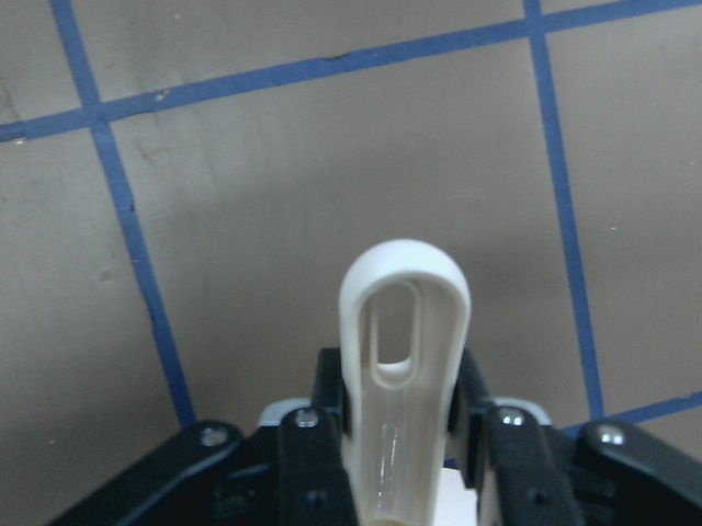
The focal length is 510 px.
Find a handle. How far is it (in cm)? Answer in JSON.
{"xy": [400, 400], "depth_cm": 15.5}
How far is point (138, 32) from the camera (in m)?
0.253
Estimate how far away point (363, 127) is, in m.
0.268
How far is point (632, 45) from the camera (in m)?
0.277
